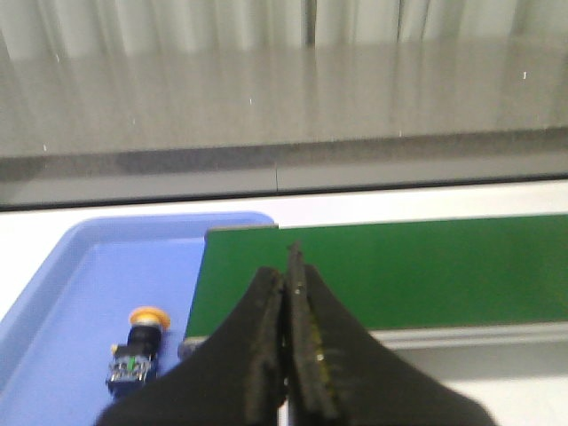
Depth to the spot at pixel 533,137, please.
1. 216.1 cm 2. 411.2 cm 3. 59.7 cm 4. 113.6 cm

3

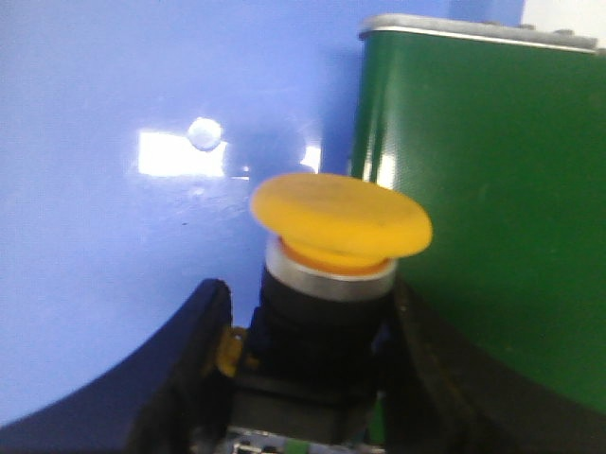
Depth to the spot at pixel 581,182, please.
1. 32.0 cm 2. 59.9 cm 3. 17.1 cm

3

